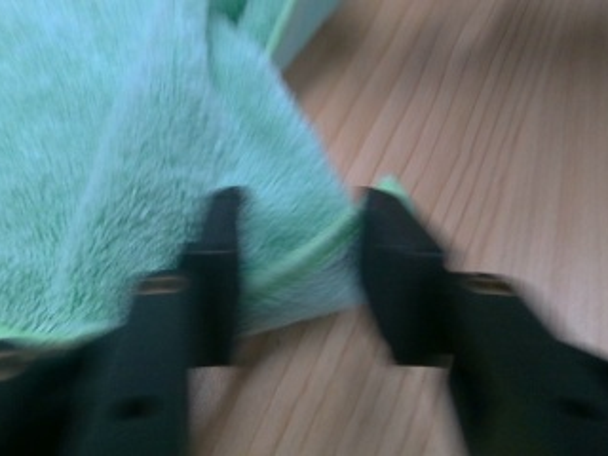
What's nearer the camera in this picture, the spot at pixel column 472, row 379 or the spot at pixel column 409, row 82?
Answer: spot at pixel column 472, row 379
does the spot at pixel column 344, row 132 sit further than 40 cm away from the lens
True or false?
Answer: false
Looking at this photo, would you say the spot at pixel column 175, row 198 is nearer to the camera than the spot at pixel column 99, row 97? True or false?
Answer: true
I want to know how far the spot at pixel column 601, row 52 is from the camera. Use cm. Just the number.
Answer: 20.6
